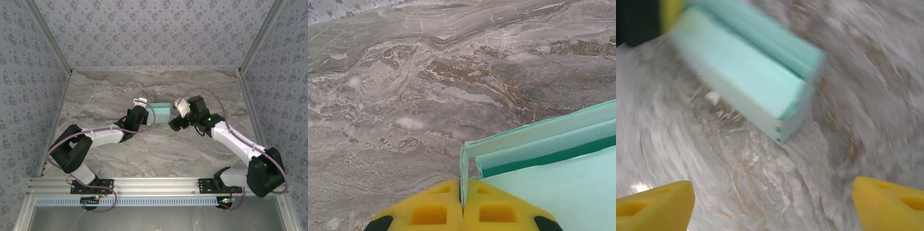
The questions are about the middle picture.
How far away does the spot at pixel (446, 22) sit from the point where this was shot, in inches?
13.4
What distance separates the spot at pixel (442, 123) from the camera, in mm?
240
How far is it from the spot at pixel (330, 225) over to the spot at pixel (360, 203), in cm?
3.0
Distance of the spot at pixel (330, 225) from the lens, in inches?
7.7
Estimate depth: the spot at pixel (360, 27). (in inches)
14.3
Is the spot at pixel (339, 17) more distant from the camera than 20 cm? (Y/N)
Y
